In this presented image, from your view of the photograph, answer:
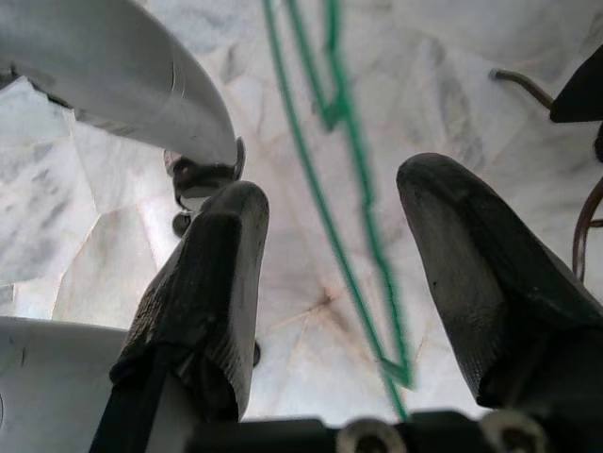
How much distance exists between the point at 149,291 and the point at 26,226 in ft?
3.128

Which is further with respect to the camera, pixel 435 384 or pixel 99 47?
pixel 435 384

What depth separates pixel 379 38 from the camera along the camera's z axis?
0.998 metres

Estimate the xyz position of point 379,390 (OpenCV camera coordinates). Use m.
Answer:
(0.153, 0.331, 0.747)

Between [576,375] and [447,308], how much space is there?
0.023 m

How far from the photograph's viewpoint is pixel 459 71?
3.194 feet

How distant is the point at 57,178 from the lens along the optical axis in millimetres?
863

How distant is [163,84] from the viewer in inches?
11.44

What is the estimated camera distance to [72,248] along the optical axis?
0.823 m

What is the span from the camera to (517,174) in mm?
895

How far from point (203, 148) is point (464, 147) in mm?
720

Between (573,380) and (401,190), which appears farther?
(401,190)

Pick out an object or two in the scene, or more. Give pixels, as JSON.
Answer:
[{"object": "green wire", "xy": [365, 189]}]

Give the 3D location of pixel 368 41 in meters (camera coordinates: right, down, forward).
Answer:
(0.177, -0.472, 0.994)

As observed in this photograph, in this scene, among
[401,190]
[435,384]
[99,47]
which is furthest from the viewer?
[435,384]

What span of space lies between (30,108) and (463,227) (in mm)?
1099

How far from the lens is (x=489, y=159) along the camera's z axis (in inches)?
35.57

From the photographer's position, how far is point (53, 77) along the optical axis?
24.2 centimetres
